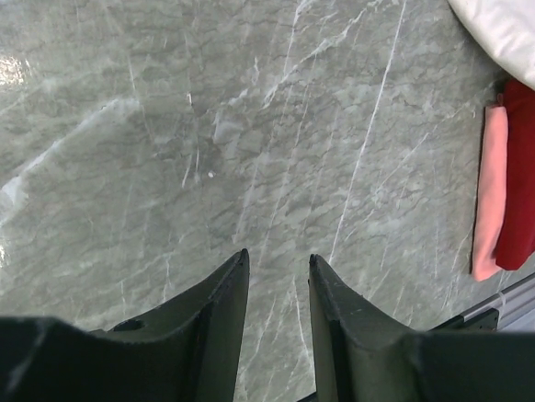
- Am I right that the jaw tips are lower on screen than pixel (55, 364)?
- no
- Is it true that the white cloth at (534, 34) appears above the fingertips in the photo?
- yes
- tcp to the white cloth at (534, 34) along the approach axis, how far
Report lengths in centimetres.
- 27.7 centimetres
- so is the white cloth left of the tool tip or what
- no
